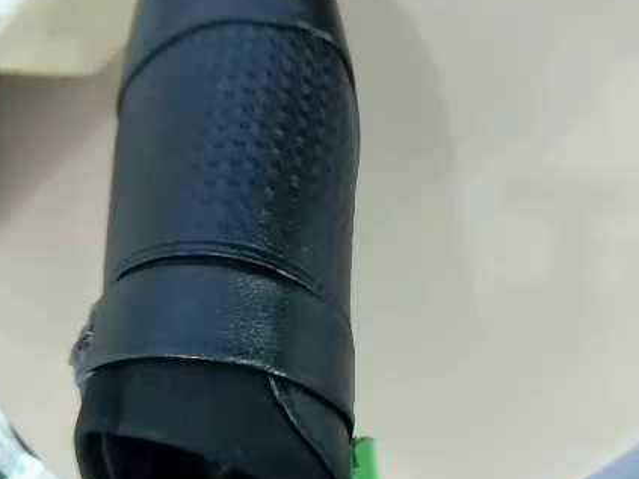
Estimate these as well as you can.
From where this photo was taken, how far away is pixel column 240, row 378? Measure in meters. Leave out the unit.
0.10
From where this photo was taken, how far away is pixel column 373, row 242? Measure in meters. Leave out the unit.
0.33
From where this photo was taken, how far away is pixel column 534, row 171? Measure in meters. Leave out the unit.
0.30
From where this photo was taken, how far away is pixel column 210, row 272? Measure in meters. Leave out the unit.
0.11
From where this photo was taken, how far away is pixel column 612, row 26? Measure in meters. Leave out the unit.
0.28
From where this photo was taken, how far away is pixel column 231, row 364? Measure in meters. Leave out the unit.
0.10
